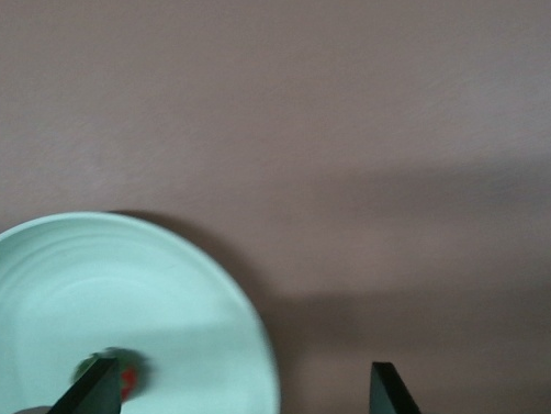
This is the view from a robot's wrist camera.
Query: Give the pixel coordinates of the plate.
Result: (181, 319)
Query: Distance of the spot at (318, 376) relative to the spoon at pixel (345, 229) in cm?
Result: I don't see any spoon in this image.
